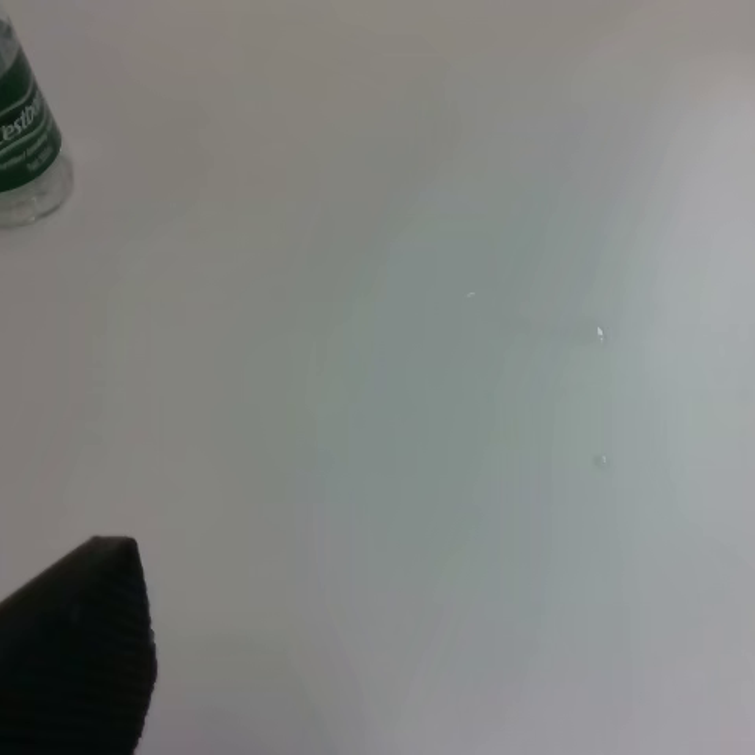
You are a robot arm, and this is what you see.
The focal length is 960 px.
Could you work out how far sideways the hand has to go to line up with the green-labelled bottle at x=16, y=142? left: 6.9 inches
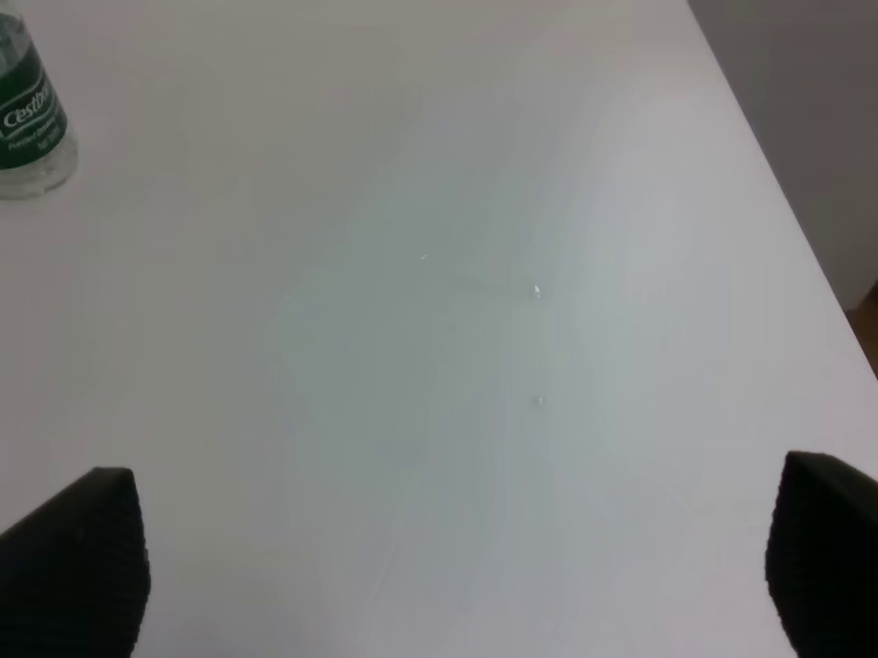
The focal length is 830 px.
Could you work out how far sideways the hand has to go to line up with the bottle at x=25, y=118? left: 6.9 inches
